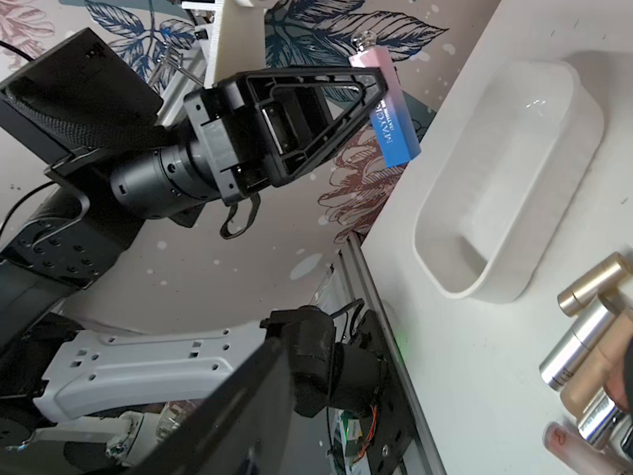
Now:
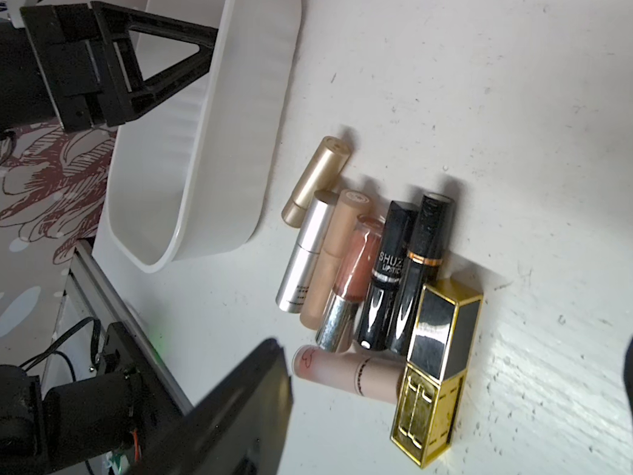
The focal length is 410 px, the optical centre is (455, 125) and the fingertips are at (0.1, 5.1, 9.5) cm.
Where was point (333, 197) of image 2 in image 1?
[610, 306]
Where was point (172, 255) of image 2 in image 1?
[468, 293]
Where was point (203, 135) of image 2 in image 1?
[515, 216]
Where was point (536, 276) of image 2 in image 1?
out of view
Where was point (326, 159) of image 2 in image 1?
[612, 271]
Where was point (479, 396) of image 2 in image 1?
out of view
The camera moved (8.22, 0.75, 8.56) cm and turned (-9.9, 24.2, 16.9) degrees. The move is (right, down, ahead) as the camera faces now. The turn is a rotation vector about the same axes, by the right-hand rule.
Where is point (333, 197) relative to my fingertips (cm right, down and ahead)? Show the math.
In image 1: (610, 306)
Lens distortion: small
Corrected for the turn = (610, 306) rotated by (9.9, -24.2, -16.9) degrees = (459, 194)
Disparity in x = 459 - 333 = 126 px
Pixels from centre = 459 - 455 = 4 px
Depth = (focal length · move right - pixels from centre · move ahead) / disparity = (410 · 8.22 - 4 · 8.56) / 126 = (3370.2 - 34.24) / 126 = 3335.96 / 126 = 26.5 cm
Right of the camera ≈ -7.9 cm
Down from the camera ≈ 4.3 cm
Offset = (right, down, depth) - fingertips = (-7.9, 4.3, 26.5) - (0.1, 5.1, 9.5) = (-8.0, -0.8, 17.0) cm
Is that point where the fingertips would close? no
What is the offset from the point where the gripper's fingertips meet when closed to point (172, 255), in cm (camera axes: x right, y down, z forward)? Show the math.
In image 1: (468, 293)
Lens distortion: small
Corrected for the turn = (468, 293) rotated by (9.9, -24.2, -16.9) degrees = (333, 237)
Disparity in x = 333 - 172 = 161 px
Pixels from centre = 333 - 455 = -122 px
Depth = (focal length · move right - pixels from centre · move ahead) / disparity = (410 · 8.22 - (-122) · 8.56) / 161 = (3370.2 - (-1044.32)) / 161 = 4414.52 / 161 = 27.4 cm
Right of the camera ≈ -19.0 cm
Down from the camera ≈ 8.1 cm
Offset = (right, down, depth) - fingertips = (-19.0, 8.1, 27.4) - (0.1, 5.1, 9.5) = (-19.1, 3.0, 17.9) cm
Is that point where the fingertips would close? no
